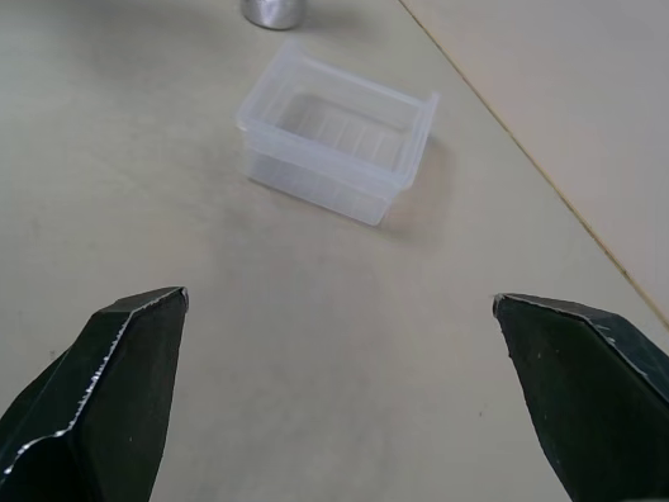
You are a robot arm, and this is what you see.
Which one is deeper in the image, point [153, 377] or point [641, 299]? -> point [641, 299]
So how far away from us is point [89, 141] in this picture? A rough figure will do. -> 28 centimetres
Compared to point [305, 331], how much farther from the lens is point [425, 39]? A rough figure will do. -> 18 centimetres
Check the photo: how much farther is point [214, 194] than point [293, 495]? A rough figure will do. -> 8 centimetres
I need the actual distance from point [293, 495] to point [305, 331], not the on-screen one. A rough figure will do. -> 7 centimetres
